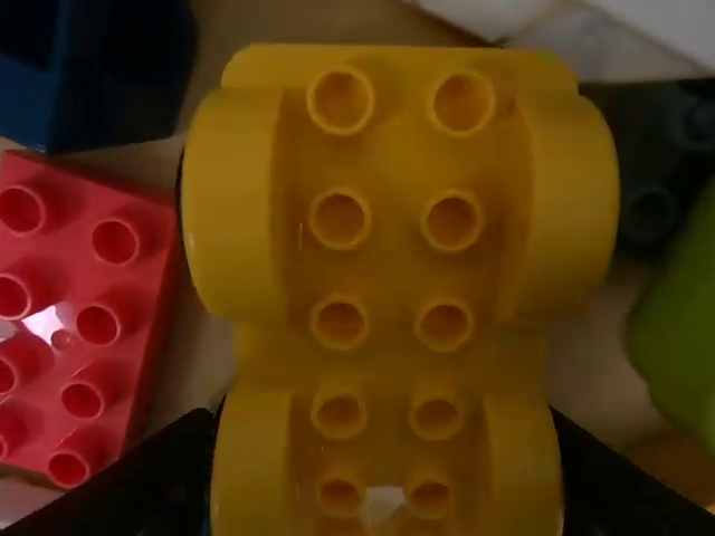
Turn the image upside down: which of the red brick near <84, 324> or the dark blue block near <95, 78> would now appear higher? the red brick
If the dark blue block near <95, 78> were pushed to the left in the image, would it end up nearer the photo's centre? no
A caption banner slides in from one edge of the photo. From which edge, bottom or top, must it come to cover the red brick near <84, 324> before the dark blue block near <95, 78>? bottom
